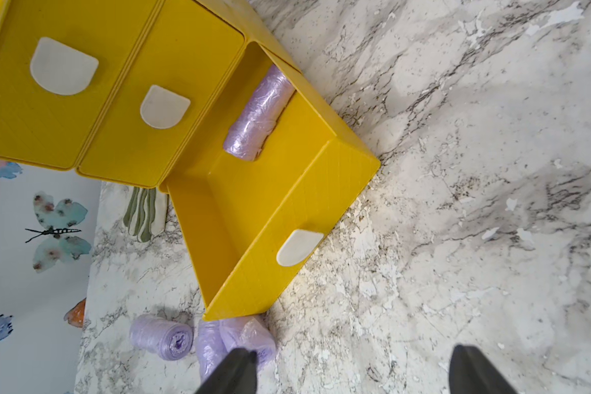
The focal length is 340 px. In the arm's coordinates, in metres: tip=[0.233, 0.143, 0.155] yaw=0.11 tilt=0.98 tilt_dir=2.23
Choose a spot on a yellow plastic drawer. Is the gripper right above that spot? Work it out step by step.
Yellow plastic drawer: at (191, 48)
Spot straight below the gripper: (494, 332)
Offset right in the picture ≈ -0.188 m
Offset up in the picture ≈ 0.205 m
Picture right, in the arm's axes = (cos(yaw), sin(yaw)) = (cos(0.11), sin(0.11)) = (0.994, 0.110)
Picture up, in the arm's axes = (-sin(yaw), cos(yaw)) = (-0.110, 0.994)
Move = offset right * picture right + offset up * picture up = -0.188 * (0.994, 0.110) + 0.205 * (-0.110, 0.994) = (-0.209, 0.183) m
Target = tip + move = (0.233, 0.143) + (-0.209, 0.183) = (0.024, 0.326) m
Distance to move = sqrt((-0.209)^2 + 0.183^2) = 0.278 m
Lined up (within 0.02 m)? 0.278 >= 0.02, so no
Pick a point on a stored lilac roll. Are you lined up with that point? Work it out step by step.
Stored lilac roll: at (252, 128)
Spot straight below the gripper: (494, 332)
Offset right in the picture ≈ -0.204 m
Offset up in the picture ≈ 0.171 m
Picture right, in the arm's axes = (cos(yaw), sin(yaw)) = (cos(0.11), sin(0.11)) = (0.994, 0.110)
Picture up, in the arm's axes = (-sin(yaw), cos(yaw)) = (-0.110, 0.994)
Move = offset right * picture right + offset up * picture up = -0.204 * (0.994, 0.110) + 0.171 * (-0.110, 0.994) = (-0.222, 0.148) m
Target = tip + move = (0.233, 0.143) + (-0.222, 0.148) = (0.011, 0.291) m
Distance to move = sqrt((-0.222)^2 + 0.148^2) = 0.267 m
Lined up (within 0.02 m)? 0.267 >= 0.02, so no
